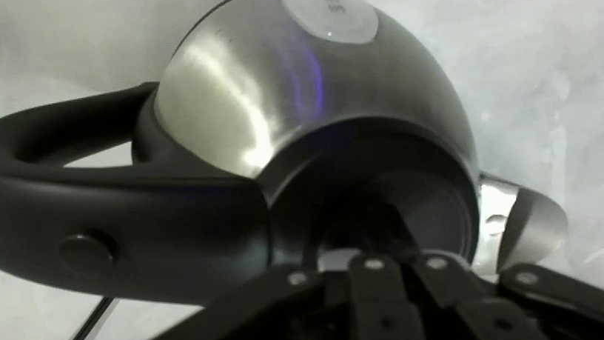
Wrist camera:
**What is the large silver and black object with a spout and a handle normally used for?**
It is normally used for boiling water.

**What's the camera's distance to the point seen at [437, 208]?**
17.3 cm from the camera.

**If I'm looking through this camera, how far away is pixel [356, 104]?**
The camera is 16.7 cm from pixel [356, 104].

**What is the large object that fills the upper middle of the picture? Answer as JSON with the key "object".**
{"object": "kettle"}

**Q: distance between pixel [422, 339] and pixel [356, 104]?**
About 8.8 cm, straight-line.

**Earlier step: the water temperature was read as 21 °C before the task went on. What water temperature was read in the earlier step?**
21 °C

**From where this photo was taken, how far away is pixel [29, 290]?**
Pixel [29, 290] sits about 40.1 cm away.

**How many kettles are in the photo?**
Just one.

